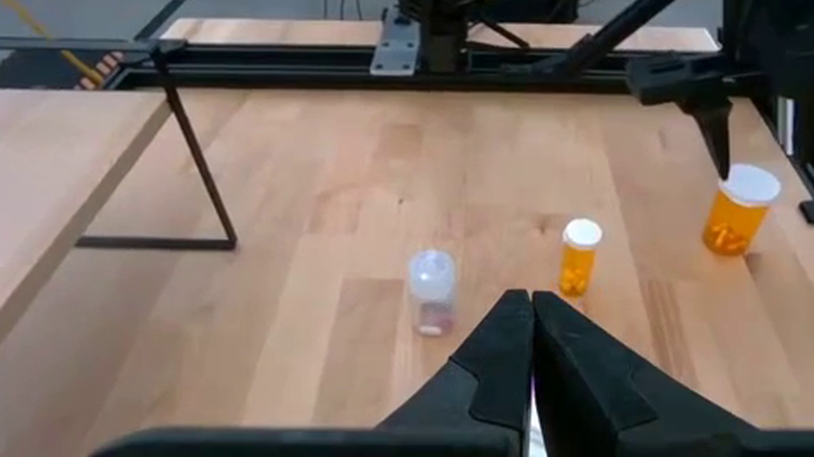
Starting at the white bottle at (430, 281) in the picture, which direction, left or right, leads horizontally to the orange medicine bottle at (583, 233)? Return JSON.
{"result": "right"}
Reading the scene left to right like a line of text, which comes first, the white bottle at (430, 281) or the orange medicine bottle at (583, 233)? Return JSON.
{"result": "the white bottle"}
